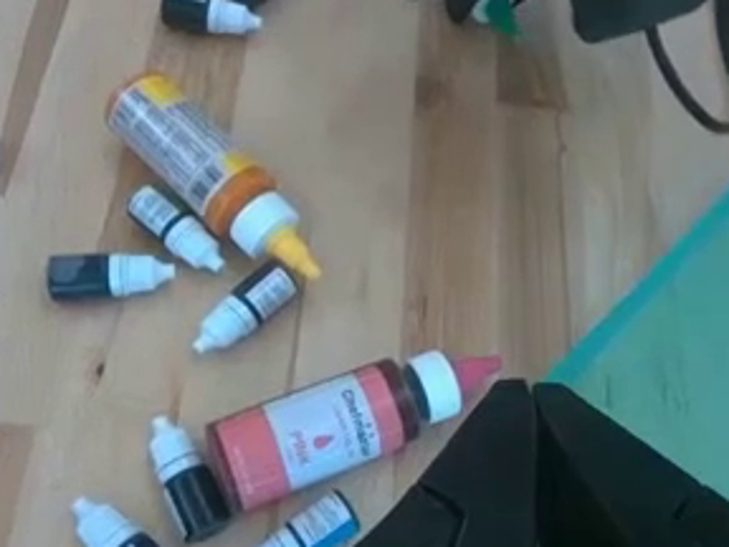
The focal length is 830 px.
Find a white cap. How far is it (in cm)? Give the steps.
Location: (434, 368)
Edge pixels: (426, 352), (449, 416)
Size in the image = √((449 - 426)² + (416 - 352)²) = 68 px
Real size ≈ 2.7 cm
Depth = focal length × real size / size in the image = 830 × 2.7 / 68 = 33.0 cm
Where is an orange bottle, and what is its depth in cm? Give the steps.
Location: (158, 122)
Edge pixels: (124, 86), (315, 277)
Size in the image = √((315 - 124)² + (277 - 86)²) = 270 px
Real size ≈ 11.8 cm
Depth = focal length × real size / size in the image = 830 × 11.8 / 270 = 36.3 cm
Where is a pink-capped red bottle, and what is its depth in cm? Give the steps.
Location: (350, 419)
Edge pixels: (219, 471), (499, 359)
Size in the image = √((499 - 219)² + (471 - 359)²) = 302 px
Real size ≈ 12.1 cm
Depth = focal length × real size / size in the image = 830 × 12.1 / 302 = 33.3 cm
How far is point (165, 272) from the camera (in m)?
0.345
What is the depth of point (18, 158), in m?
0.368
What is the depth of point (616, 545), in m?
0.067
